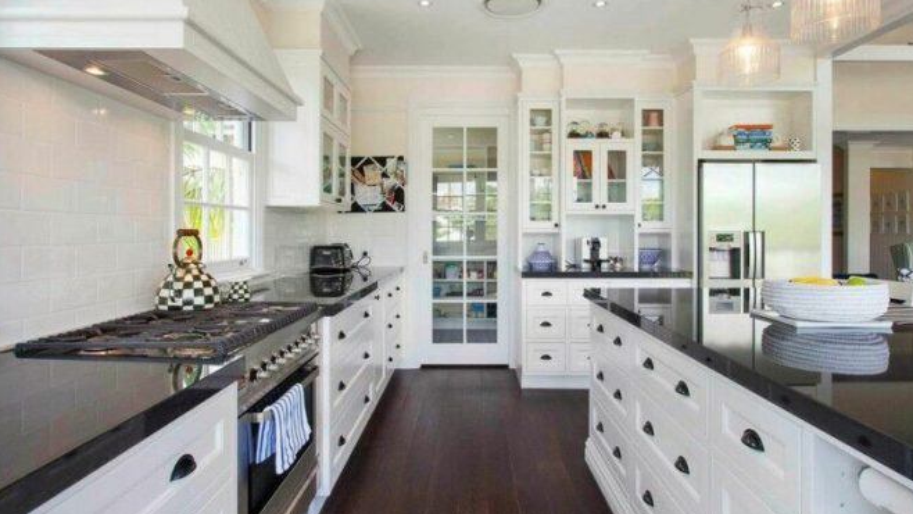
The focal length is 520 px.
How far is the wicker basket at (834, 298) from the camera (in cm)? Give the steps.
Edges: (763, 301), (890, 301)
Actual span: about 34.1 cm
Apparent span = 890 - 763 = 127 px
Distance from the camera = focal length * actual span / apparent span = 520 * 34.1 / 127 = 139.6 cm
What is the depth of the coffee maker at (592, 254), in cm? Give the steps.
Edges: (574, 254), (608, 254)
Actual span: about 28.5 cm
Apparent span = 608 - 574 = 34 px
Distance from the camera = focal length * actual span / apparent span = 520 * 28.5 / 34 = 435.9 cm
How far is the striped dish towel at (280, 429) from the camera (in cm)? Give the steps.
Edges: (304, 388), (255, 462)
Actual span: about 28.2 cm
Apparent span = sqrt((304 - 255)^2 + (462 - 388)^2) = 89 px
Distance from the camera = focal length * actual span / apparent span = 520 * 28.2 / 89 = 164.8 cm
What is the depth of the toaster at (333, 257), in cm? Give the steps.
Edges: (308, 258), (353, 257)
Actual span: about 32.4 cm
Apparent span = sqrt((353 - 308)^2 + (258 - 257)^2) = 45 px
Distance from the camera = focal length * actual span / apparent span = 520 * 32.4 / 45 = 374.4 cm
